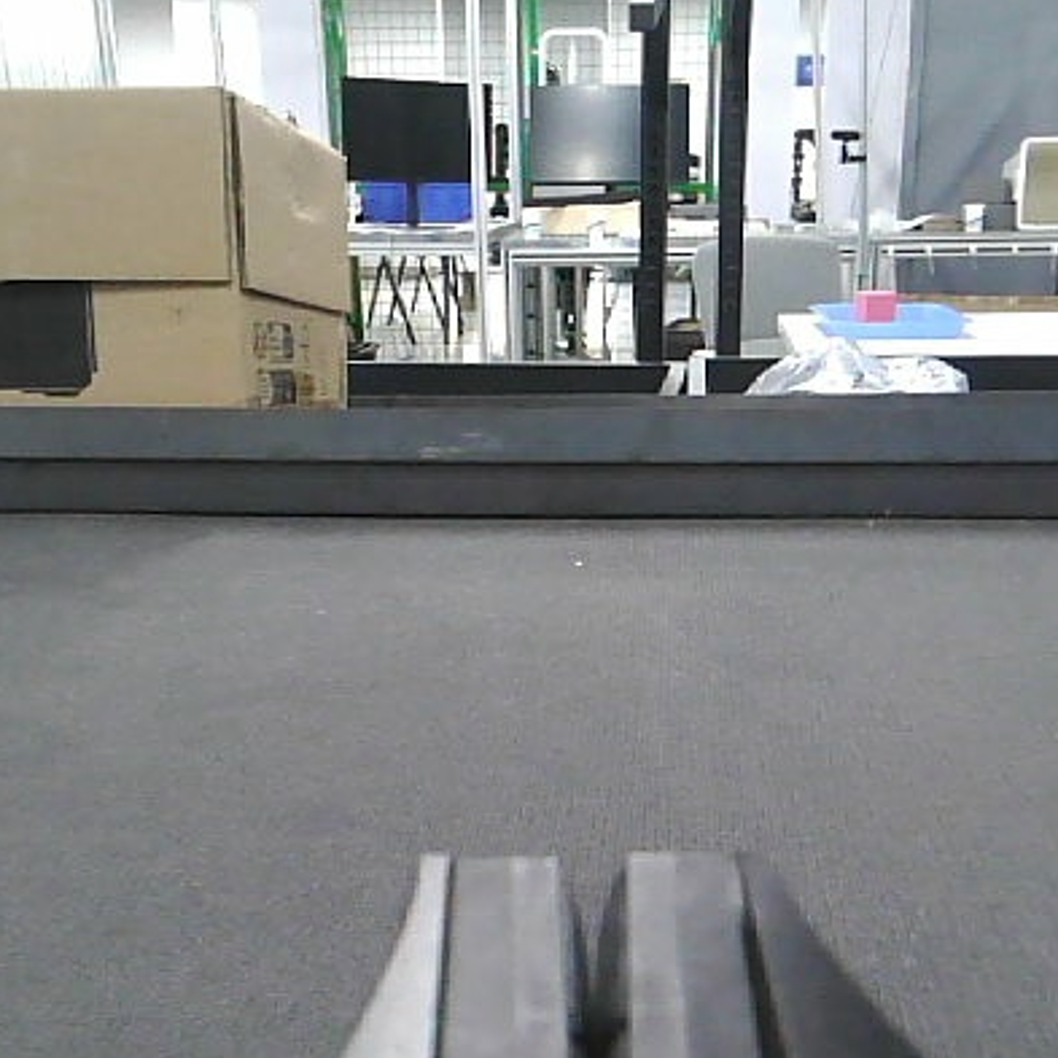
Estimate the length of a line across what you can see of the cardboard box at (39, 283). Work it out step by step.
Physical size ≈ 21.1 cm
Opposite edges: (39, 92), (39, 402)
Size in pixels = 402 - 92 = 310 px
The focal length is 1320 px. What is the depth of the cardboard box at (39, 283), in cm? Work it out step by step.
Distance from the camera = focal length · physical size / size in pixels = 1320 · 21.1 / 310 = 89.8 cm
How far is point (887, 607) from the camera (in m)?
0.732
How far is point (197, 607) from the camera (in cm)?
75.8
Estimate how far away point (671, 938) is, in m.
0.108
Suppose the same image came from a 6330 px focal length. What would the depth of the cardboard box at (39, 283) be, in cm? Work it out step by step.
Distance from the camera = focal length · physical size / size in pixels = 6330 · 21.1 / 310 = 430.8 cm
